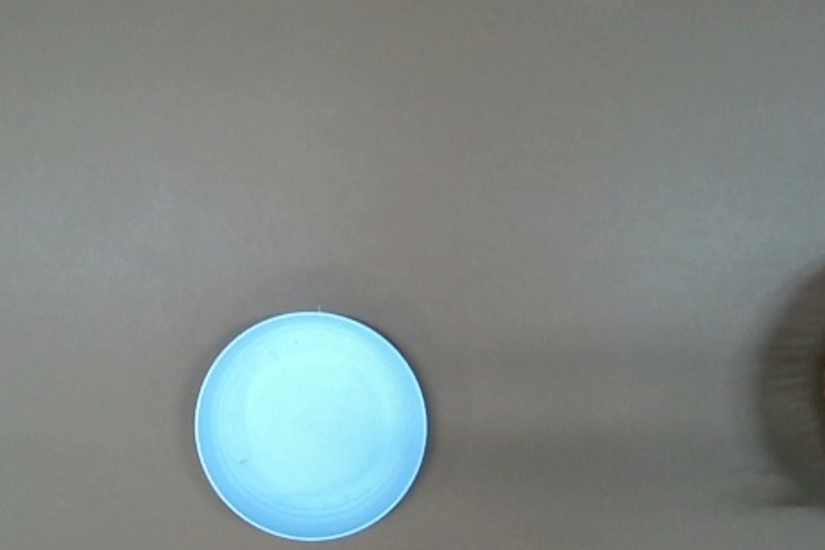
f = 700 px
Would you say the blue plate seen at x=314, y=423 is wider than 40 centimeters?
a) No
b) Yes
a)
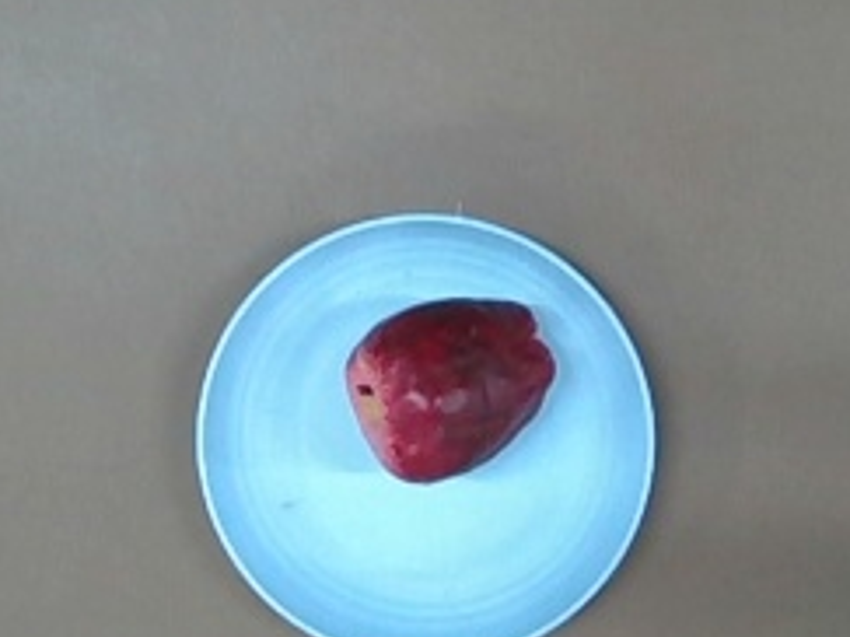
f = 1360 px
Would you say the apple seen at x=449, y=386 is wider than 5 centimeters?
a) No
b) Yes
b)
